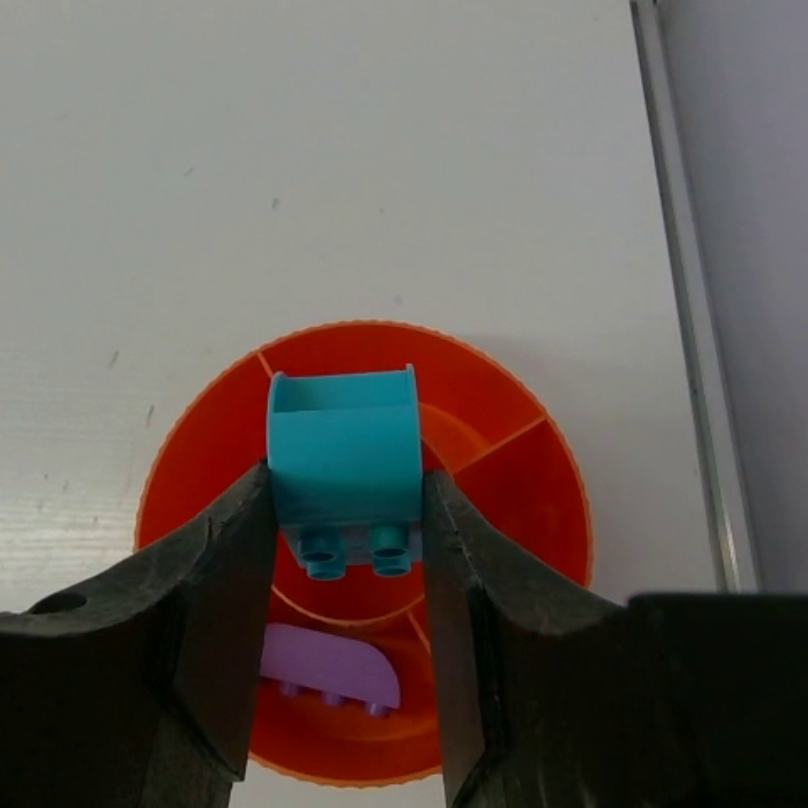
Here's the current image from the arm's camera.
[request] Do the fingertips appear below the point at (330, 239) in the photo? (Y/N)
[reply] Y.
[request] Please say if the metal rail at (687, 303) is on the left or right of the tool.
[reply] It's right for the metal rail at (687, 303).
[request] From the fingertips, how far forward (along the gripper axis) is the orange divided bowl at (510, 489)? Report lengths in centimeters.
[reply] Something like 4.6 cm.
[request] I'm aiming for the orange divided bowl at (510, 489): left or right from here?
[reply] Confirmed: right.
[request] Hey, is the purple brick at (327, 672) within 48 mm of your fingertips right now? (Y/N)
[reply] N
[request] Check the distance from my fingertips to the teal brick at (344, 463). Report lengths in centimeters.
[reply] Around 1.0 cm to the teal brick at (344, 463).
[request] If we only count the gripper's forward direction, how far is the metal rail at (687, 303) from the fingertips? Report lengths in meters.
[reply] Still 0.183 m.
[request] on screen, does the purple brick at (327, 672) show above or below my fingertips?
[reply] In the shot, the purple brick at (327, 672) is below the fingertips.
